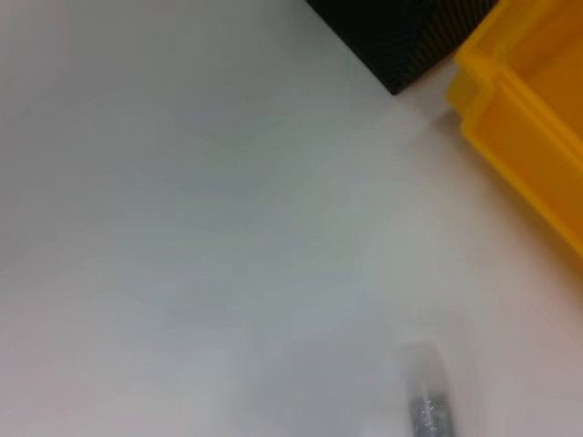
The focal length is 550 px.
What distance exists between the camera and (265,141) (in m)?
0.227

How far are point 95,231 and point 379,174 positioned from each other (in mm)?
115

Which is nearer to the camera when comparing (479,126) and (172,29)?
(479,126)

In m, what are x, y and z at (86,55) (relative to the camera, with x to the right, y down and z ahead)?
(-0.089, -0.069, 0.234)

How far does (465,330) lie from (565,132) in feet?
0.274

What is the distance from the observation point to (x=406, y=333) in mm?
210

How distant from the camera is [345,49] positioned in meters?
0.239

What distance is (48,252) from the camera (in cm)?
21.2

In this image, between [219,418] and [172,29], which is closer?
[219,418]

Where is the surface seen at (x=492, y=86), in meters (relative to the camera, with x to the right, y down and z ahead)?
(0.059, -0.040, 0.168)

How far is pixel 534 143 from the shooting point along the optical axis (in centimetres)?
17.4

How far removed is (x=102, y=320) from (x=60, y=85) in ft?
0.326

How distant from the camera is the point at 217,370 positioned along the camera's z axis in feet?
0.668

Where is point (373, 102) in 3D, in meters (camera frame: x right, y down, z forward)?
(0.032, -0.050, 0.234)

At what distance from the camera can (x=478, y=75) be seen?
169mm

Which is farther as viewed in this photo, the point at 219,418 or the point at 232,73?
the point at 232,73

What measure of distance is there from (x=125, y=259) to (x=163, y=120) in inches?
2.33

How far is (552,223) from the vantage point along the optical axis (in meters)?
0.189

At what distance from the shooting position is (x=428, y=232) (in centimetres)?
22.0

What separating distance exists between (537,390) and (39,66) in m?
0.235

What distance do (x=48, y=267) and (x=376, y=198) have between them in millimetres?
130
